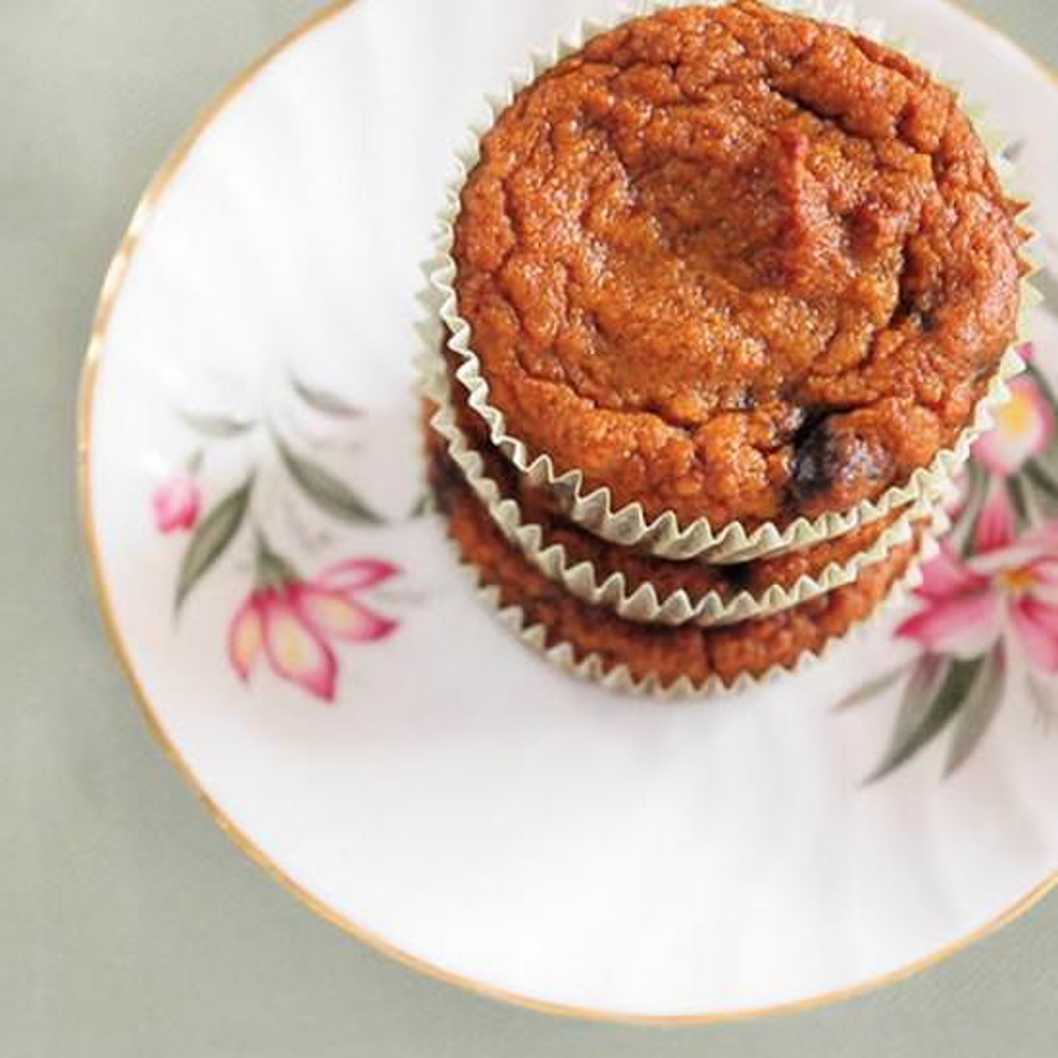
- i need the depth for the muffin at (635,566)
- 36.2 cm.
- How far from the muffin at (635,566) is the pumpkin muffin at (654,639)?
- 2.0 cm.
